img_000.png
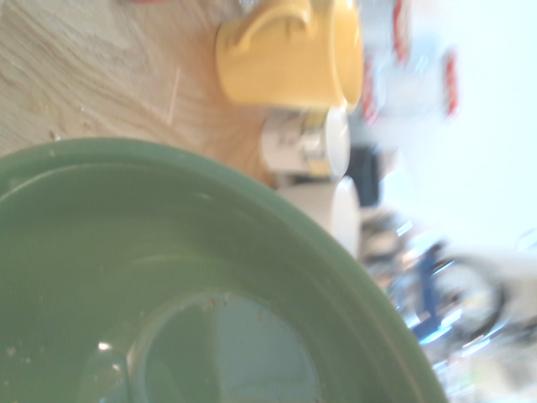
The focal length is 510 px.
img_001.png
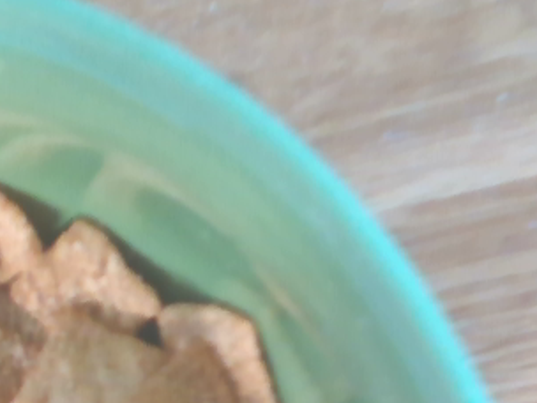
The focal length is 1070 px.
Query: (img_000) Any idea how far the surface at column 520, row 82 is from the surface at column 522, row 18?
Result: 8.6 centimetres
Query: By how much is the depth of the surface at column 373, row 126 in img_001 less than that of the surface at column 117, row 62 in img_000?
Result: 16.6 centimetres
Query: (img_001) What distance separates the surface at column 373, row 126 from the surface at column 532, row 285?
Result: 3.5 centimetres
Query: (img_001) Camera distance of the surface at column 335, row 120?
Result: 17.6 centimetres
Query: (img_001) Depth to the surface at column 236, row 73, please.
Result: 17.9 centimetres
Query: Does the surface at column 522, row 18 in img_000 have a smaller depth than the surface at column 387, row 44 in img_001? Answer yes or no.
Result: no
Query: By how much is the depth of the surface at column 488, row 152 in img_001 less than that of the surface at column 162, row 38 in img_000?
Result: 21.2 centimetres
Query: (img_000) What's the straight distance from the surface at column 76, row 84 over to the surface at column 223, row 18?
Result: 19.0 centimetres
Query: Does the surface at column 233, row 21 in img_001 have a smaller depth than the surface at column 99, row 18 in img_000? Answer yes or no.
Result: yes
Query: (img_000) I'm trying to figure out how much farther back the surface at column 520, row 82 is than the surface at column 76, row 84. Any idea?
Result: 40.7 centimetres
